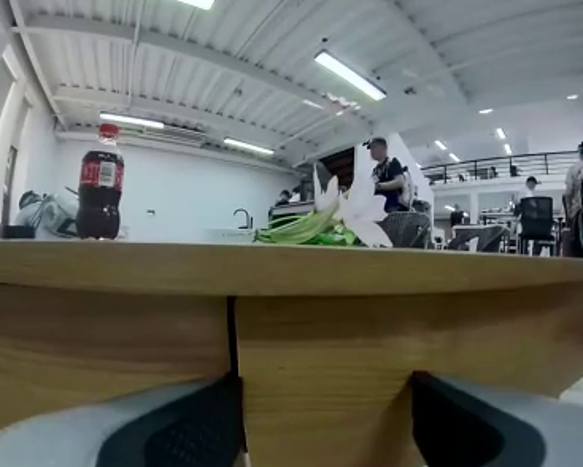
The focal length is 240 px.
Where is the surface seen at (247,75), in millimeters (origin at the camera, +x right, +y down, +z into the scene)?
(-669, -2185, 3099)

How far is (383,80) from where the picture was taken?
3.14m

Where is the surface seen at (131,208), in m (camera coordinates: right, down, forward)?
(-3.308, -0.551, 4.665)

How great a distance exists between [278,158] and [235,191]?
1369mm

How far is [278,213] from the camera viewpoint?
6.663 feet

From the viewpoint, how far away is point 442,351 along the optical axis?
80 mm

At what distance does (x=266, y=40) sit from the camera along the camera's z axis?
8.714 feet

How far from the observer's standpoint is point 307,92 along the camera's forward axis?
11.985 feet

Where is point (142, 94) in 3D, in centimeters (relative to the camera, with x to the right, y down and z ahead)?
(-268.5, -246.0, 377.2)

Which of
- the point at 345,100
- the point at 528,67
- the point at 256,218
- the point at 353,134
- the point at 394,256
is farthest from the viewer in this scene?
the point at 256,218

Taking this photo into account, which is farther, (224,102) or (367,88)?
(224,102)

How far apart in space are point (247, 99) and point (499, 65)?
3.96 metres

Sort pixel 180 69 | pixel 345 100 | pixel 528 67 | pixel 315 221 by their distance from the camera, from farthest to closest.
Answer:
pixel 345 100, pixel 180 69, pixel 528 67, pixel 315 221

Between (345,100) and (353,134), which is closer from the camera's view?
(345,100)

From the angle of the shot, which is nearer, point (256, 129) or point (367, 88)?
point (367, 88)

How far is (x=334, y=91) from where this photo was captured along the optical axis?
12.049 feet

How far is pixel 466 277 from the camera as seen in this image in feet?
0.24

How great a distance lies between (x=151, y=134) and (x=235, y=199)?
92.85 inches

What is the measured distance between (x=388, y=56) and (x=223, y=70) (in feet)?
7.71

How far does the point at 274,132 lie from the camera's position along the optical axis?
5.37m

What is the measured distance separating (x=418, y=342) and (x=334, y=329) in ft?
0.12

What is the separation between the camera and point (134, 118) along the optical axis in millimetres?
3950

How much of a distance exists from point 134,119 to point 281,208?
3.92 metres
